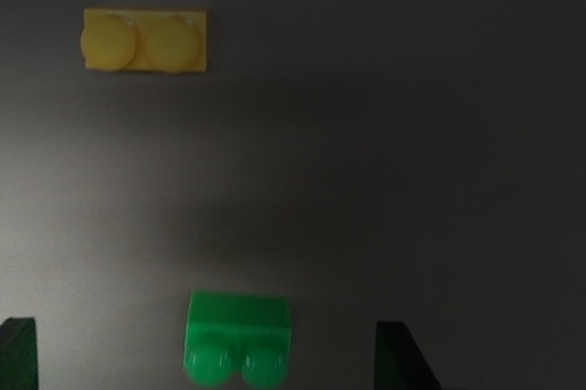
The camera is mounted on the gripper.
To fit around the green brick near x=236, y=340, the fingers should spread 0.063 m.
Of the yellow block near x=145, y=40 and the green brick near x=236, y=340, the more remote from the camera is the green brick.
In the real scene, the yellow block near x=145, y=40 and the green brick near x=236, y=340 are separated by 0.181 m, point to point.
